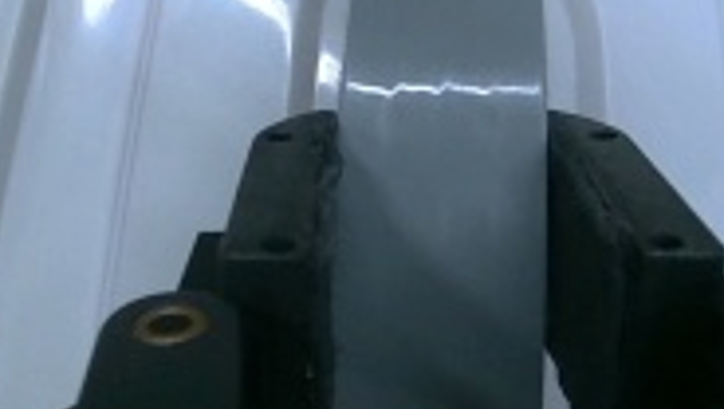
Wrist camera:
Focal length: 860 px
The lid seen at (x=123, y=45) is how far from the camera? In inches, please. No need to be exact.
around 6 in
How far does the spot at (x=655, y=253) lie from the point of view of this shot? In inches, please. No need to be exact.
around 3 in
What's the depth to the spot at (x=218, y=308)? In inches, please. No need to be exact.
around 3 in
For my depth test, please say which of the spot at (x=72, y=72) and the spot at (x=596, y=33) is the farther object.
the spot at (x=596, y=33)
